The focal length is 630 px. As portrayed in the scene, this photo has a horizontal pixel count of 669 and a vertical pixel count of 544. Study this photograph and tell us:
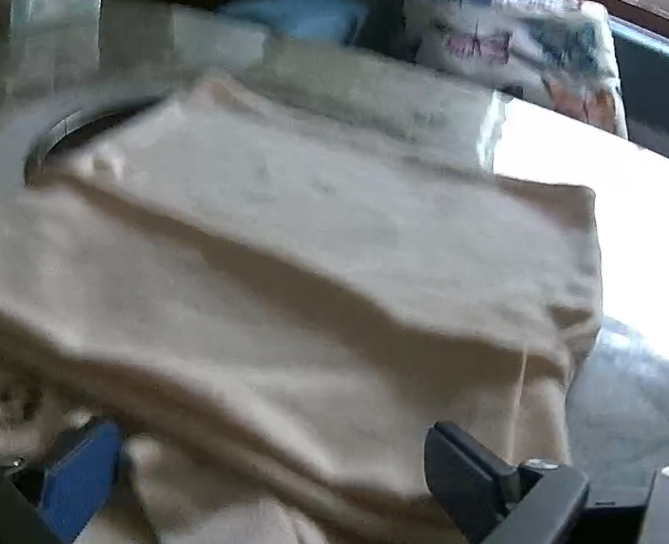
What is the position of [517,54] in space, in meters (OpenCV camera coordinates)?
(0.480, -0.558, 1.501)

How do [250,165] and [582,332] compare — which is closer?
[582,332]

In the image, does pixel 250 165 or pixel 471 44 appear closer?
pixel 250 165

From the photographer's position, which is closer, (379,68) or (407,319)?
(407,319)

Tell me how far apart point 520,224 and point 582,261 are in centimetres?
4.4

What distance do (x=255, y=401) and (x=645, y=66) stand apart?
6.011ft

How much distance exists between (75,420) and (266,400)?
5.5 centimetres

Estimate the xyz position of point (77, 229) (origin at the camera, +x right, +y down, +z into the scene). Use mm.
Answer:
(-100, -17, 231)

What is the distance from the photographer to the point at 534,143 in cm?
50.3

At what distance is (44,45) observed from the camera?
19.39 inches

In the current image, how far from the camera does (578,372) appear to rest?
0.818 ft

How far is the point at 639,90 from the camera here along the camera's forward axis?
5.369 feet

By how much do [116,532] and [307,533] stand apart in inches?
1.89

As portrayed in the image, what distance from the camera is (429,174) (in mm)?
389

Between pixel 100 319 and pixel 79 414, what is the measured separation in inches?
1.70

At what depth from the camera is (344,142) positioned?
1.342 ft

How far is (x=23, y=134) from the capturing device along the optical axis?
1.119 ft

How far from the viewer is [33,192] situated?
243 millimetres

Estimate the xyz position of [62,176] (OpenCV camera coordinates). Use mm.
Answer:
(-120, -43, 257)

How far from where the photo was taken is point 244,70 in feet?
1.682

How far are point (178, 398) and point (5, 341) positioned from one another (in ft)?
0.197

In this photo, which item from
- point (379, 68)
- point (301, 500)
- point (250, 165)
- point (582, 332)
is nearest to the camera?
point (301, 500)

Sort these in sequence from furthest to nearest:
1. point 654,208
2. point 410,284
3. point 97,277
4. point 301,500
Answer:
1. point 654,208
2. point 410,284
3. point 97,277
4. point 301,500
